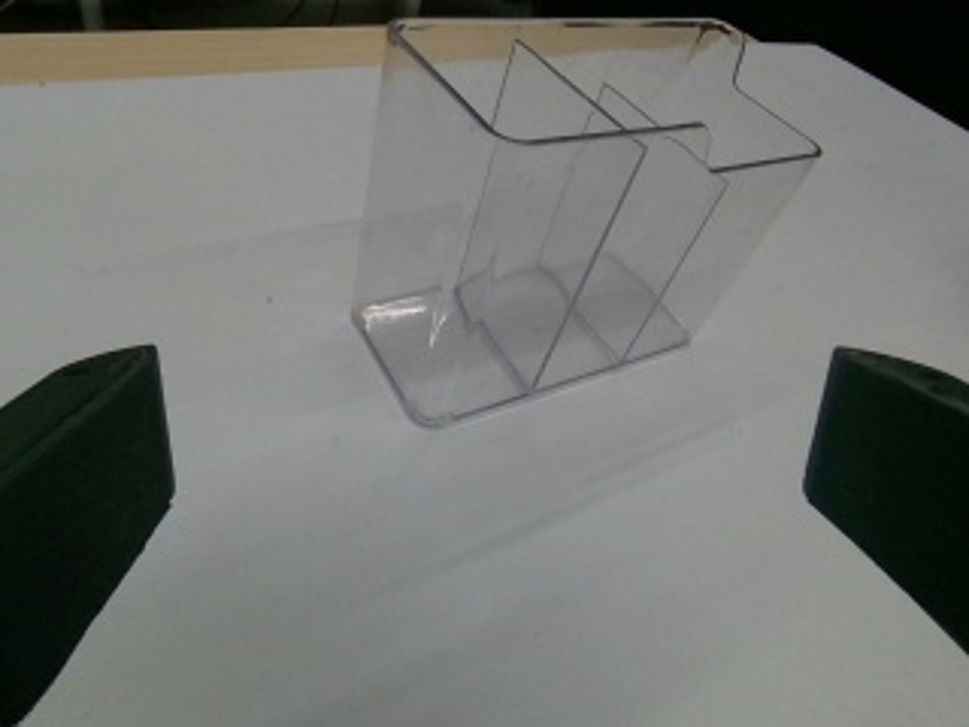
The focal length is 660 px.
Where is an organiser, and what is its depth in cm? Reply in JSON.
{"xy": [576, 213], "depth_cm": 16.2}
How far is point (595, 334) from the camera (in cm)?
21.5
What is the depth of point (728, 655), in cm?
17.7
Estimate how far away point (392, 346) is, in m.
0.211
